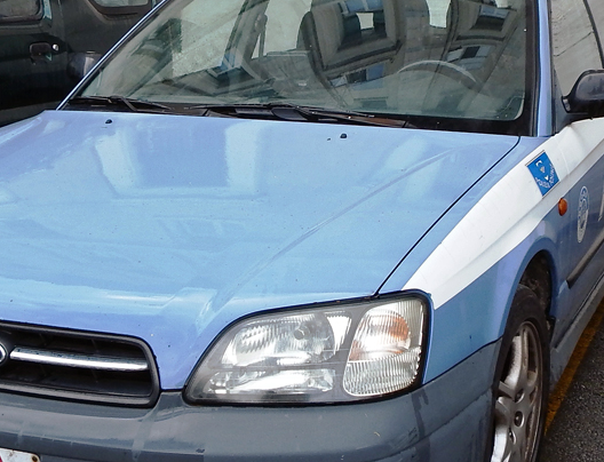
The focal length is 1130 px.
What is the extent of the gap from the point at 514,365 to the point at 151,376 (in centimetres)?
105

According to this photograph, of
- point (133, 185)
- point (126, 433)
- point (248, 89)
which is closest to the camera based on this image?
point (126, 433)

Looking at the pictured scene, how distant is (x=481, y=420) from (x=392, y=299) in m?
0.39

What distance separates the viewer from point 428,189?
2.91m

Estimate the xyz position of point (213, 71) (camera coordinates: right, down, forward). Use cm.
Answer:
(-30, -54, 383)

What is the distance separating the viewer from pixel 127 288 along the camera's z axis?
2.42m

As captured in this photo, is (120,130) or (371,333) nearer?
(371,333)

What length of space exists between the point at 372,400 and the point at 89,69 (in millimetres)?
2247

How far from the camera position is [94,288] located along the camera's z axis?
7.94ft

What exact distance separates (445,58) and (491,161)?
0.62m

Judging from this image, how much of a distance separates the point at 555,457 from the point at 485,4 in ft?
4.86

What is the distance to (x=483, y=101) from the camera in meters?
3.51

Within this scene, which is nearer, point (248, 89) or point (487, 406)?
point (487, 406)

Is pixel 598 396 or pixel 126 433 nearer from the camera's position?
pixel 126 433

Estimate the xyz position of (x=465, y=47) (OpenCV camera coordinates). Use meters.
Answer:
(0.52, -0.59, 3.67)

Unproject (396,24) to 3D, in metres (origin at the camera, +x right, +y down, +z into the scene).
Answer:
(0.31, -0.69, 3.79)

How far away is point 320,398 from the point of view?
238cm

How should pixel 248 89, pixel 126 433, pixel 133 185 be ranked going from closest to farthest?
pixel 126 433, pixel 133 185, pixel 248 89

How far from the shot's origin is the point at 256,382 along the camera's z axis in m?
2.37

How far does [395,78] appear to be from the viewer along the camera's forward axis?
11.9 ft

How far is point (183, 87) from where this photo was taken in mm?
3781

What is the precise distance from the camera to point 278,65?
3.78m

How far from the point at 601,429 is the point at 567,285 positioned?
0.59m
